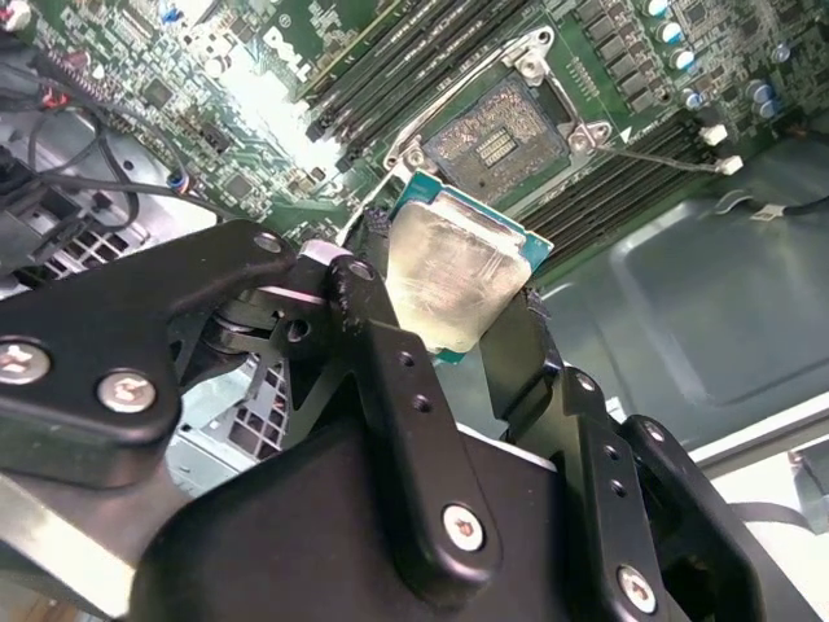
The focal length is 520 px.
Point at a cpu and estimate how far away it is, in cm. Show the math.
Position in the image: (460, 280)
Edges: (387, 237), (505, 307)
Size in pixels = √((505 - 387)² + (307 - 237)²) = 137 px
Physical size ≈ 4.0 cm
Distance from the camera = focal length × physical size / size in pixels = 520 × 4.0 / 137 = 15.2 cm
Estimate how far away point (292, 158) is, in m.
0.273
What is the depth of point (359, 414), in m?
0.083
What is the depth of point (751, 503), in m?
0.323
